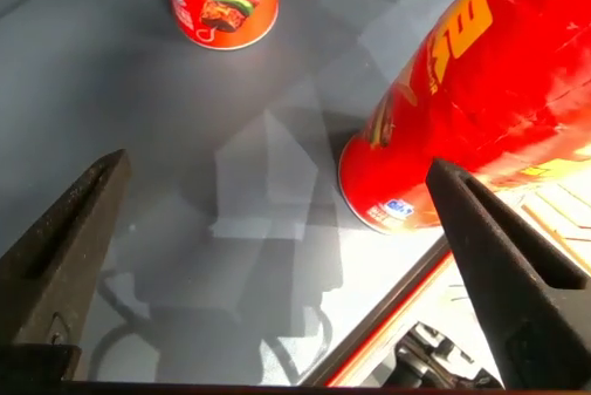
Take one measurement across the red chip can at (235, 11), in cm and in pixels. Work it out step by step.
True span: about 6.3 cm
Endpoints: (173, 11), (277, 11)
Apparent span = 277 - 173 = 104 px
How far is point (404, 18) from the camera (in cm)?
25.0
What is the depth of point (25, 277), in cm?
8.2
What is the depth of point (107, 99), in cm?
23.3
